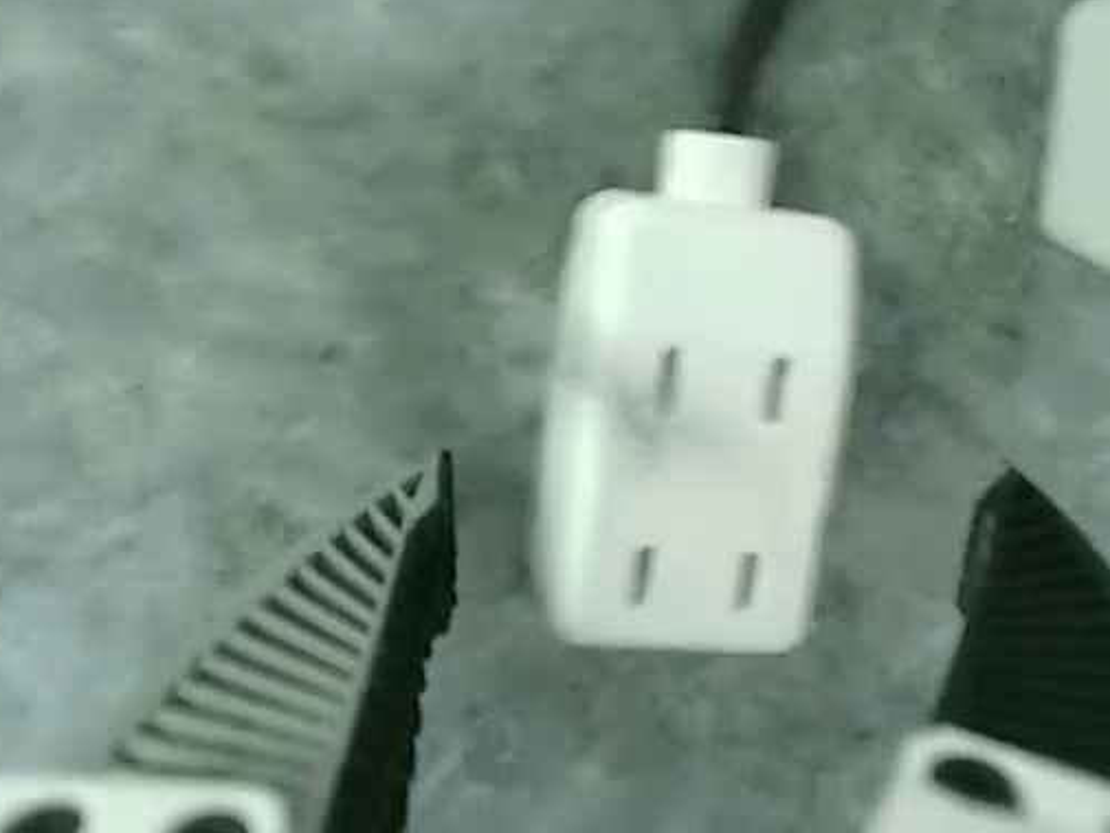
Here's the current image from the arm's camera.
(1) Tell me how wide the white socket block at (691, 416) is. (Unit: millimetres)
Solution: 36
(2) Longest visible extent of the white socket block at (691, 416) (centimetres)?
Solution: 6
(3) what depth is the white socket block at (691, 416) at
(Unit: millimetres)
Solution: 110
